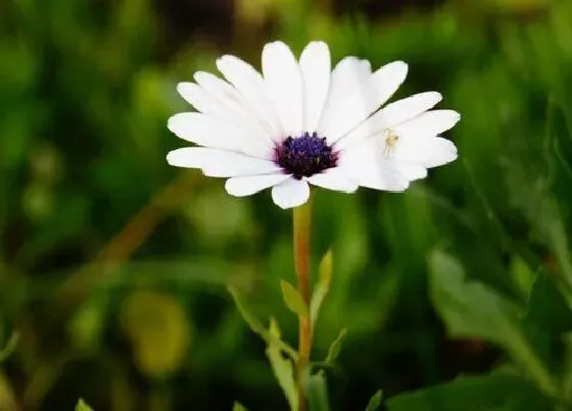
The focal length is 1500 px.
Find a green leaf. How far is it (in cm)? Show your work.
Pixel: (482, 315)
Edge pixels: (429, 264), (557, 388)
Apparent size = sqrt((557 - 429)^2 + (388 - 264)^2) = 178 px
Real size ≈ 4.6 cm
Distance = focal length * real size / apparent size = 1500 * 4.6 / 178 = 38.8 cm
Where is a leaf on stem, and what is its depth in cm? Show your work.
Pixel: (321, 287)
Edge pixels: (312, 328), (330, 250)
Apparent size = sqrt((330 - 312)^2 + (328 - 250)^2) = 80 px
Real size ≈ 1.7 cm
Distance = focal length * real size / apparent size = 1500 * 1.7 / 80 = 31.9 cm
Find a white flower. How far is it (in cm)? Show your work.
Pixel: (310, 125)
Edge pixels: (169, 119), (453, 125)
Apparent size = sqrt((453 - 169)^2 + (125 - 119)^2) = 284 px
Real size ≈ 5.8 cm
Distance = focal length * real size / apparent size = 1500 * 5.8 / 284 = 30.6 cm
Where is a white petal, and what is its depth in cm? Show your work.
Pixel: (221, 162)
Edge pixels: (167, 156), (281, 169)
Apparent size = sqrt((281 - 167)^2 + (169 - 156)^2) = 115 px
Real size ≈ 2.2 cm
Distance = focal length * real size / apparent size = 1500 * 2.2 / 115 = 28.7 cm
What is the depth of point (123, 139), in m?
0.496
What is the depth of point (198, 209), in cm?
46.5
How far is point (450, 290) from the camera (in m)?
0.392
